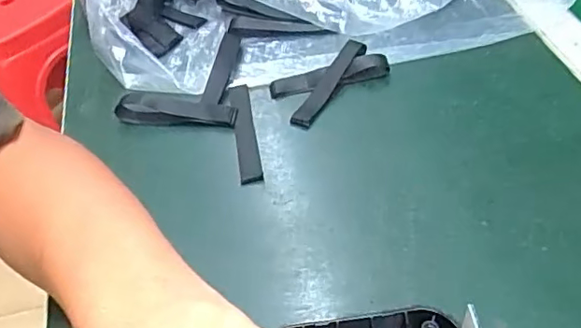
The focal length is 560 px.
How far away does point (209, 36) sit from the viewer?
1.702ft

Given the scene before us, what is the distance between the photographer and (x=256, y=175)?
0.396m

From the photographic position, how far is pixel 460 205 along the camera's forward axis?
0.363m

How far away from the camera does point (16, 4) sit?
1.243 metres

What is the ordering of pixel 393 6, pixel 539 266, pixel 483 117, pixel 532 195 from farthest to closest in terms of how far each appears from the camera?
pixel 393 6 > pixel 483 117 > pixel 532 195 > pixel 539 266

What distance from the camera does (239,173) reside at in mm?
403

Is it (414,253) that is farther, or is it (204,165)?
(204,165)

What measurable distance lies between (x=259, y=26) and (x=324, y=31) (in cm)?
6.4

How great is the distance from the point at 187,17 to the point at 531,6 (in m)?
0.320

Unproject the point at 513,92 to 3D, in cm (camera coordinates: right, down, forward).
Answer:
(17.1, -5.4, 42.9)

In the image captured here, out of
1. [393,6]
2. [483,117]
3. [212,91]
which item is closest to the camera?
[483,117]

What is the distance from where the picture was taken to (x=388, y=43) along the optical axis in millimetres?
482

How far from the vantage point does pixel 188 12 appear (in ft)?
1.832

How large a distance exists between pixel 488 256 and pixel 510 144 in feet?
0.333

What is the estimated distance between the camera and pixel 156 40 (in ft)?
1.721

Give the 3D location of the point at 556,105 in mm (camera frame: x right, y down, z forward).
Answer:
(198, -44, 416)

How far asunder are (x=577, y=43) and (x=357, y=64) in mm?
182

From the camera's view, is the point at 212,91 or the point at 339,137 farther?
the point at 212,91

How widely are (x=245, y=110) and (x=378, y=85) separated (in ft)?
0.365

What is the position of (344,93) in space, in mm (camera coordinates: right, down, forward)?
(43, -56, 452)

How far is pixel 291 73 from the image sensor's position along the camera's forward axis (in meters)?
0.470

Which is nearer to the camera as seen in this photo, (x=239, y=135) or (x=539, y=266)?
(x=539, y=266)

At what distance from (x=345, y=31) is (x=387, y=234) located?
20.1cm
